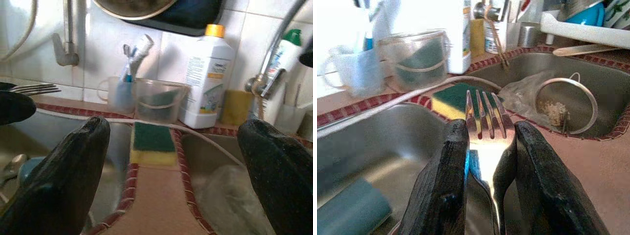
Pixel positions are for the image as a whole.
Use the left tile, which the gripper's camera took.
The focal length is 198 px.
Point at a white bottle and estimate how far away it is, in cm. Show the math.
Pixel: (208, 77)
Edges: (191, 127), (219, 24)
Apparent span = sqrt((219 - 191)^2 + (127 - 24)^2) = 107 px
Actual span ≈ 22.6 cm
Depth = focal length * actual span / apparent span = 198 * 22.6 / 107 = 41.8 cm
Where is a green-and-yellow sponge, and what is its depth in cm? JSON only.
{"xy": [151, 142], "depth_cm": 31.0}
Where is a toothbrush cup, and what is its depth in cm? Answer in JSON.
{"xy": [117, 93], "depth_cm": 46.2}
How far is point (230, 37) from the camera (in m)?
0.48
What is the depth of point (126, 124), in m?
0.44
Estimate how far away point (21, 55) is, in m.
0.49
